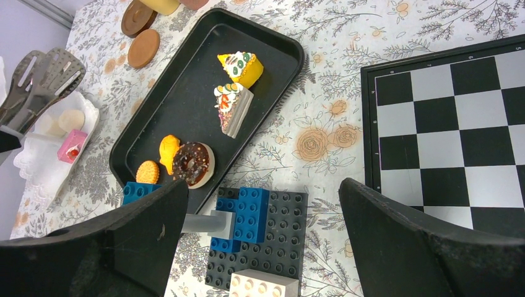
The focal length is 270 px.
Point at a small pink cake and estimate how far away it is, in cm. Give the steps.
Location: (72, 145)
Endpoints: (63, 161), (81, 131)
Size in the image = √((81 − 63)² + (161 − 131)²) = 35 px
Actual size ≈ 7.2 cm
Distance = focal length × actual size / size in the image = 270 × 7.2 / 35 = 55.5 cm
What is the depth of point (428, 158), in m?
0.256
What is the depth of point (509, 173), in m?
0.225
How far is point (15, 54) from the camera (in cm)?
69.9
